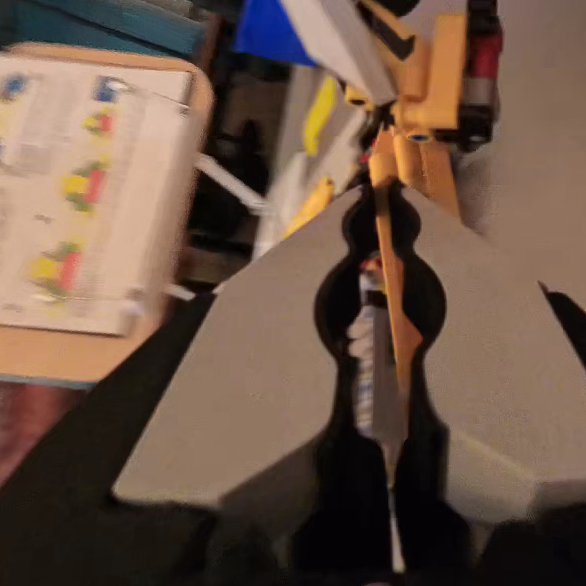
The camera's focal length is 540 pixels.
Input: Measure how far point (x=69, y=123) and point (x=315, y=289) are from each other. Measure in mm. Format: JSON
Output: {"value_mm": 568}
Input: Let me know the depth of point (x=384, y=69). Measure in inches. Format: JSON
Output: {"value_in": 5.2}
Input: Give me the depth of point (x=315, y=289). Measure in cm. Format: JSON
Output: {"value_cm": 9.6}
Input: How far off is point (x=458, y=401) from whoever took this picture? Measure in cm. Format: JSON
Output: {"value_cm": 7.4}
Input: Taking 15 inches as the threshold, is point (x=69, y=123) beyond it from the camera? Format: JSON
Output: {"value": true}
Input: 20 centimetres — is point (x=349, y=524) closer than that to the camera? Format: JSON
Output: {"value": true}
